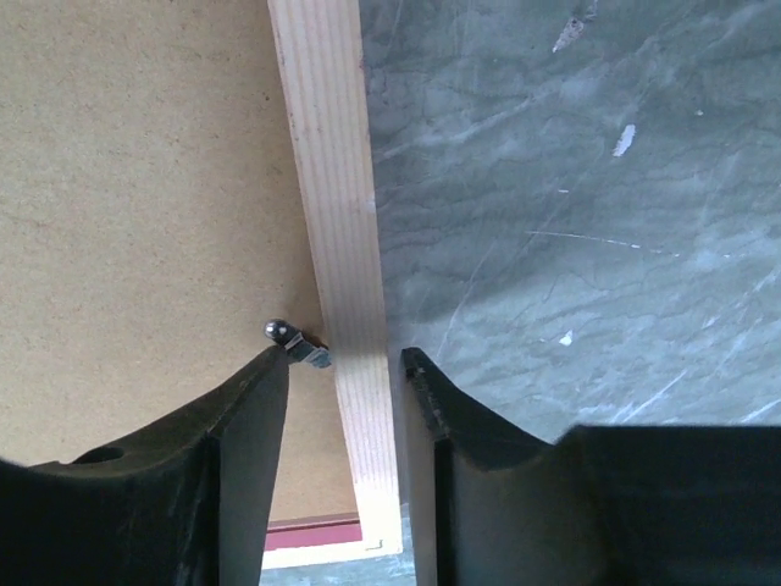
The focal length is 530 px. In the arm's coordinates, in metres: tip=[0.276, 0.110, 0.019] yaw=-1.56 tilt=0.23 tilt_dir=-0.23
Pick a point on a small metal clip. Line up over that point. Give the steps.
Small metal clip: at (300, 344)
Where the gripper would land: (343, 357)
Offset right in the image ≈ -0.012 m
Offset up in the image ≈ 0.003 m
Image right, in the arm's axes = (cos(yaw), sin(yaw)) = (cos(-1.56), sin(-1.56)) = (0.011, -1.000)
Image up, in the arm's axes = (-sin(yaw), cos(yaw)) = (1.000, 0.011)
Move = offset right · image right + offset up · image up = -0.012 · (0.011, -1.000) + 0.003 · (1.000, 0.011) = (0.003, 0.012) m
Goal = tip + move = (0.276, 0.110) + (0.003, 0.012) = (0.279, 0.122) m
Length of the move = √(0.003² + 0.012²) = 0.012 m
Lined up before moving (within 0.02 m)? 0.012 < 0.02, so yes
